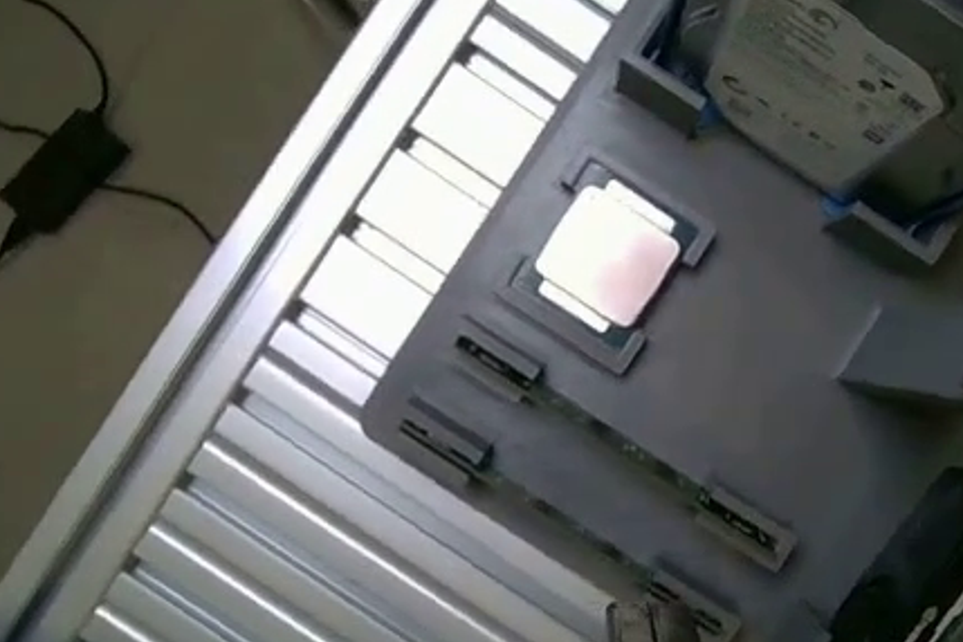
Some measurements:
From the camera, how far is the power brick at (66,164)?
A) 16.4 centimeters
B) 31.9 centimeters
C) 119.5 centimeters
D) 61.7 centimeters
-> C)
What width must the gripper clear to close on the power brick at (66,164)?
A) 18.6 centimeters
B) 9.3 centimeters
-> B)
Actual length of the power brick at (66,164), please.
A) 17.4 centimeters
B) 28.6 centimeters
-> A)
